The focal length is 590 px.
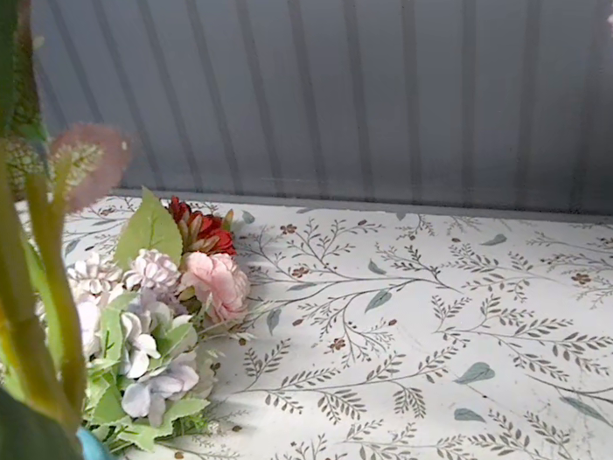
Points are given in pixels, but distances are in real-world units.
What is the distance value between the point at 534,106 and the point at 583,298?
0.188 metres

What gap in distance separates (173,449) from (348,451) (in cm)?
13.1

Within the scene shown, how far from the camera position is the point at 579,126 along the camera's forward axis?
557 mm

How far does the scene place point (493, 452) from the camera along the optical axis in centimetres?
37.4

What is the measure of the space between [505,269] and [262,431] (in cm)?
25.7

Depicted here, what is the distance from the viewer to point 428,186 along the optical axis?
65.3cm

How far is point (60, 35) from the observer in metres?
0.728

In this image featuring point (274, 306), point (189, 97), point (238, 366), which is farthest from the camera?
point (189, 97)

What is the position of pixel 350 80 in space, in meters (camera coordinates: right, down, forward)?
(0.048, -0.139, 0.624)

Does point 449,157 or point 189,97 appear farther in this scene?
point 189,97

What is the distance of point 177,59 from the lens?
68.5 cm

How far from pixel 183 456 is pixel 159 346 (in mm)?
91

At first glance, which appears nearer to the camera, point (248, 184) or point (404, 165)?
point (404, 165)

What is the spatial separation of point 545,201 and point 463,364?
0.811 ft

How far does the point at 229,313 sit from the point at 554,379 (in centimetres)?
27.0

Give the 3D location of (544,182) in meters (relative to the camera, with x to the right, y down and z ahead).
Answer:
(0.248, -0.044, 0.598)

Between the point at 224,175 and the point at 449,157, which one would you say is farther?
the point at 224,175

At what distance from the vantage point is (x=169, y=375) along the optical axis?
38.8cm

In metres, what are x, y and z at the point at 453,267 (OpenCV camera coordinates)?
(0.139, 0.035, 0.540)

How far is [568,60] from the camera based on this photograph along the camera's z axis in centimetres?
53.2

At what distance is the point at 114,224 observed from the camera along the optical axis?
0.710 meters

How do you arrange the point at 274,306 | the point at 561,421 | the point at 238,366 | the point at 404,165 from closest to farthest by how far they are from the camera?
the point at 561,421
the point at 238,366
the point at 274,306
the point at 404,165

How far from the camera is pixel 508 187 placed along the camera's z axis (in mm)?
617
